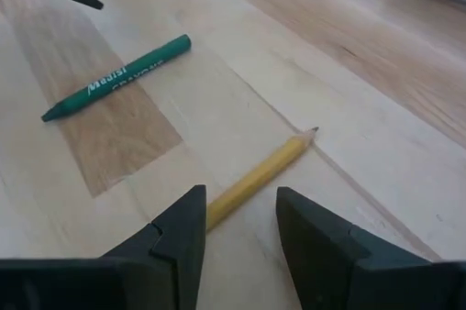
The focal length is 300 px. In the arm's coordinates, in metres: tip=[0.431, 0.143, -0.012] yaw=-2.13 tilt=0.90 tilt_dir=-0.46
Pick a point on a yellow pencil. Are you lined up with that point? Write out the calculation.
Yellow pencil: pixel (260, 174)
Where the gripper would land if lowered straight down: (243, 204)
Offset right in the image ≈ 0.008 m
Offset up in the image ≈ 0.012 m
Image right, in the arm's axes = (cos(yaw), sin(yaw)) = (cos(-2.13), sin(-2.13)) = (-0.531, -0.848)
Image up, in the arm's axes = (-sin(yaw), cos(yaw)) = (0.848, -0.531)
Move = offset right · image right + offset up · image up = 0.008 · (-0.531, -0.848) + 0.012 · (0.848, -0.531) = (0.006, -0.013) m
Goal = tip + move = (0.431, 0.143) + (0.006, -0.013) = (0.437, 0.130) m
Distance to move = √(0.006² + (-0.013)²) = 0.014 m
Lined up (within 0.02 m)? 0.014 < 0.02, so yes
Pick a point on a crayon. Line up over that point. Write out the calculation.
Crayon: pixel (117, 76)
Where the gripper would land if lowered straight down: (243, 204)
Offset right in the image ≈ -0.062 m
Offset up in the image ≈ 0.072 m
Image right, in the arm's axes = (cos(yaw), sin(yaw)) = (cos(-2.13), sin(-2.13)) = (-0.531, -0.848)
Image up, in the arm's axes = (-sin(yaw), cos(yaw)) = (0.848, -0.531)
Move = offset right · image right + offset up · image up = -0.062 · (-0.531, -0.848) + 0.072 · (0.848, -0.531) = (0.094, 0.014) m
Goal = tip + move = (0.431, 0.143) + (0.094, 0.014) = (0.525, 0.157) m
Distance to move = √(0.094² + 0.014²) = 0.095 m
Already lined up (within 0.02 m)? 0.095 ≥ 0.02, so no
